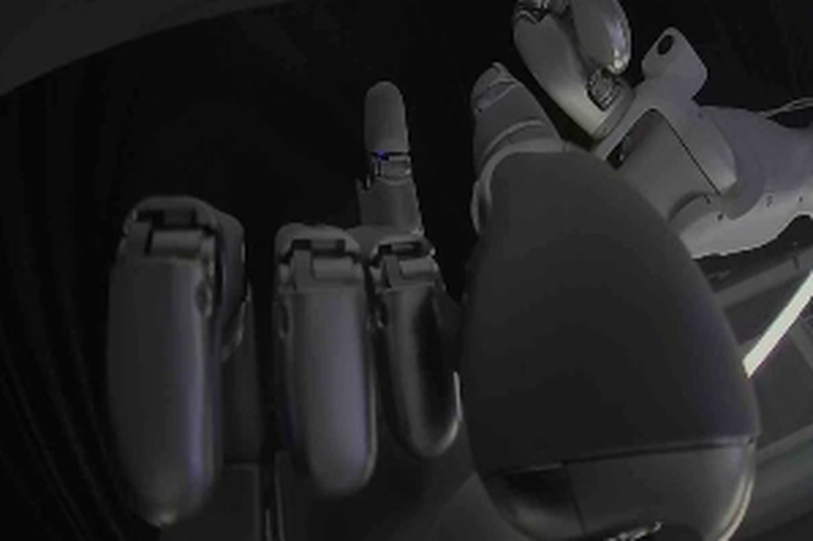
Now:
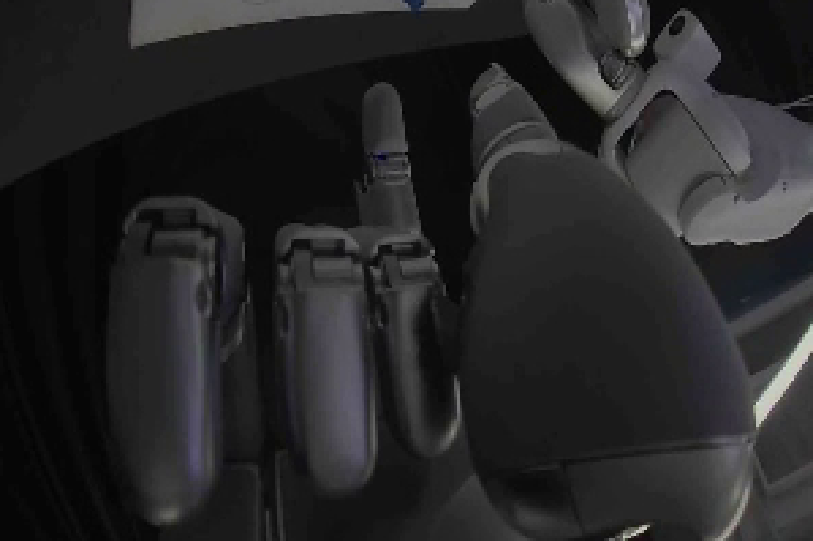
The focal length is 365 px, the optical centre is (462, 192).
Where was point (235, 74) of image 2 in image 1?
out of view
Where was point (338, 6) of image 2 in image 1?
out of view
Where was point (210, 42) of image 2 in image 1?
out of view
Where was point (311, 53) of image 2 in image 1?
out of view
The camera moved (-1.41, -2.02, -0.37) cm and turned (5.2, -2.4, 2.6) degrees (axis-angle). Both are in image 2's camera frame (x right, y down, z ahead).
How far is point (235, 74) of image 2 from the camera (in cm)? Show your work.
Match in image 1: out of view, so can't triangulate
Depth ≈ 28.3 cm
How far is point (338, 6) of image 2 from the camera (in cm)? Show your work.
Match in image 1: out of view, so can't triangulate
Depth ≈ 28.8 cm
